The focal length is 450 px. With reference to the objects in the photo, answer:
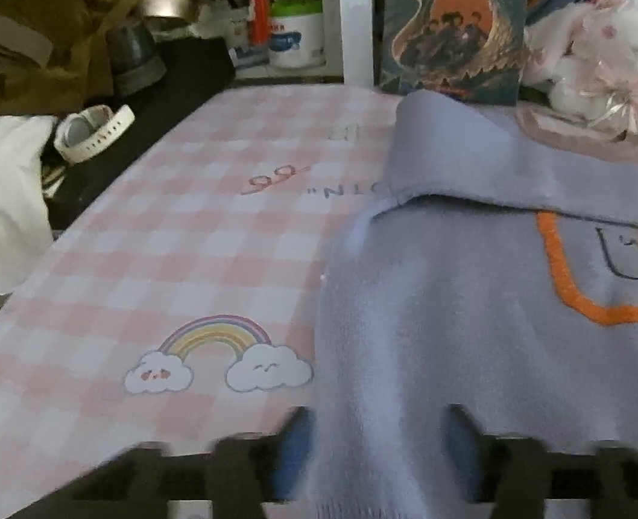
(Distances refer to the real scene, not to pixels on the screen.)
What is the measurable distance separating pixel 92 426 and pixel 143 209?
20.4 centimetres

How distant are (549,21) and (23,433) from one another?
0.62 m

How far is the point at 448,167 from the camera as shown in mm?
320

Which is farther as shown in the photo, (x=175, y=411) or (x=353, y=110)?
(x=353, y=110)

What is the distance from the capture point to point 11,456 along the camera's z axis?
19.1 cm

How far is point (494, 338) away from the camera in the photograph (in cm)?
21.3

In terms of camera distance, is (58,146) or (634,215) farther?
(58,146)

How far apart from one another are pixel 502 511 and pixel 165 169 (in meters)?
0.42

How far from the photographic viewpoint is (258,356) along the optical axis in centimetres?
23.1

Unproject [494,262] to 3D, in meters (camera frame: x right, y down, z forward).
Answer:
(0.105, 0.000, 0.258)

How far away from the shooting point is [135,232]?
337 millimetres

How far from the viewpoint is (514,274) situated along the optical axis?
24.8 cm

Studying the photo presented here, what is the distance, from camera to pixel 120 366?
0.23 m

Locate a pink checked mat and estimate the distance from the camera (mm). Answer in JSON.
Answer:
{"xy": [167, 265], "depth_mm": 298}

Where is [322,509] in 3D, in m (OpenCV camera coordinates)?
(-0.001, 0.097, 0.157)

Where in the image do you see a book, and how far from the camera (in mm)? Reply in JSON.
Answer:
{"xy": [454, 12], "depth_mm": 438}

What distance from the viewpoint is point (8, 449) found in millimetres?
194

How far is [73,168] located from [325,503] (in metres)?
0.41

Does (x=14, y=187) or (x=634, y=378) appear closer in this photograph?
(x=634, y=378)
